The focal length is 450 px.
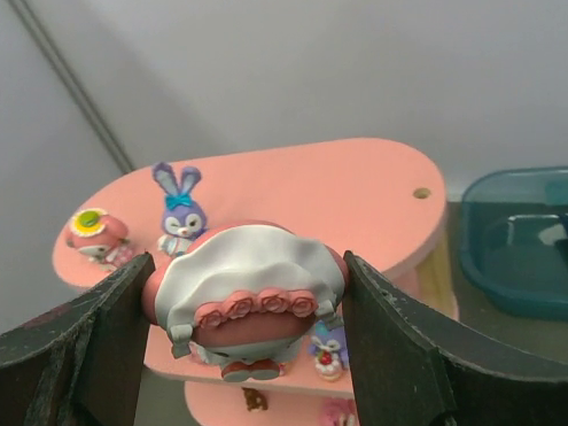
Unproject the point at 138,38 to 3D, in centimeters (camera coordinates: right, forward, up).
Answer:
(-28.3, 84.6, 33.8)

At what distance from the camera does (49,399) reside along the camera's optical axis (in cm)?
6.8

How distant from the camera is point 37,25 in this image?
0.880m

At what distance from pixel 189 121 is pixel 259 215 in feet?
2.033

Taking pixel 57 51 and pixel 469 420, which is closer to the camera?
pixel 469 420

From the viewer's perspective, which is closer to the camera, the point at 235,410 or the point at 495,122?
the point at 235,410

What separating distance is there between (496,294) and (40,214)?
86.0 centimetres

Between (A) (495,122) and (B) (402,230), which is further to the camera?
(A) (495,122)

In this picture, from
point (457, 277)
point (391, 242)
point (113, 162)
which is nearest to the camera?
point (391, 242)

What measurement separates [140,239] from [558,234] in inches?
25.12

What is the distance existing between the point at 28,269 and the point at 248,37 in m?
0.639

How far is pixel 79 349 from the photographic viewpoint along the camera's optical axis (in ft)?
0.262

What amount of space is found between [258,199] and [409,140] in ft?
1.605

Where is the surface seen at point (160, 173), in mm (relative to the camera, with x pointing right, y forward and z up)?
(-96, 343, 30)

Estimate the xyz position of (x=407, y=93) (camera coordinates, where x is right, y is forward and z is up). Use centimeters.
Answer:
(20.7, 75.9, 20.1)

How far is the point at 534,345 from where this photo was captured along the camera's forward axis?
613 mm

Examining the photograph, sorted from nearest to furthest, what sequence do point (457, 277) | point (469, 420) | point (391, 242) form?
1. point (469, 420)
2. point (391, 242)
3. point (457, 277)

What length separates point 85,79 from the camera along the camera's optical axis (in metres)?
0.969

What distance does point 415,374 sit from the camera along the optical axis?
81mm

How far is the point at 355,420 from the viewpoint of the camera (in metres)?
0.575

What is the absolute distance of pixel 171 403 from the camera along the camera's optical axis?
70.3cm

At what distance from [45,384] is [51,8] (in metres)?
0.998

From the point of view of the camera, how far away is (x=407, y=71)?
73.0cm
